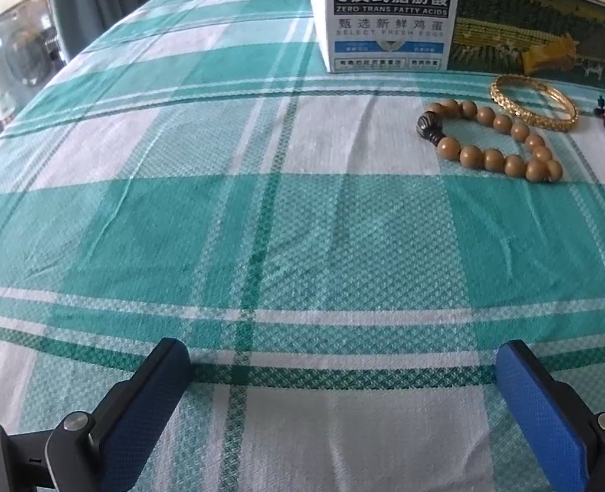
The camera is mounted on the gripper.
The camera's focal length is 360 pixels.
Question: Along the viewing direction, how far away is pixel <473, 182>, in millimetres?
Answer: 157

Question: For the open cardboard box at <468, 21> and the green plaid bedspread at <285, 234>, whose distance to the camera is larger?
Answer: open cardboard box

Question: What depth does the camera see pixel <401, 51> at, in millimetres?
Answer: 219

